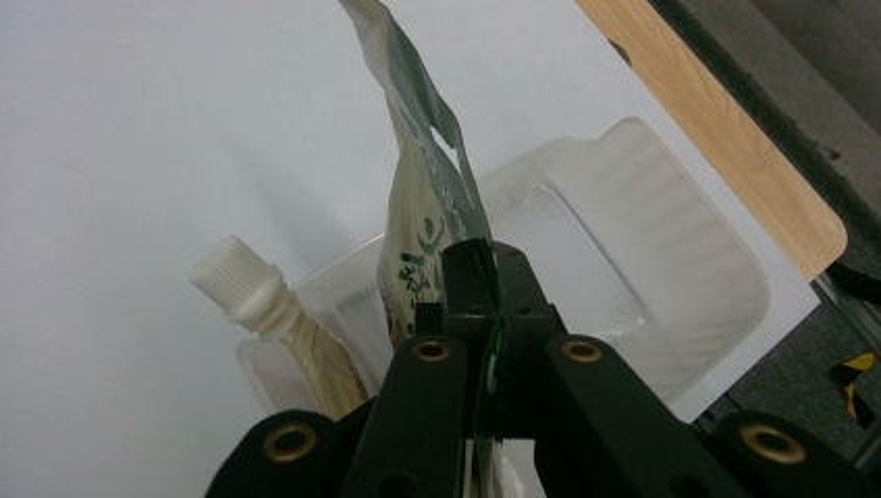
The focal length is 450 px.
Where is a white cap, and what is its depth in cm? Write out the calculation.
Pixel: (239, 283)
Edges: (211, 252), (267, 307)
Size in pixels = √((267 - 211)² + (307 - 252)²) = 78 px
Physical size ≈ 2.0 cm
Distance from the camera = focal length × physical size / size in pixels = 450 × 2.0 / 78 = 11.5 cm
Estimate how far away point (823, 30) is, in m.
1.28
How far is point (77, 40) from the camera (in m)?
0.31
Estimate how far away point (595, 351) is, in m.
0.07
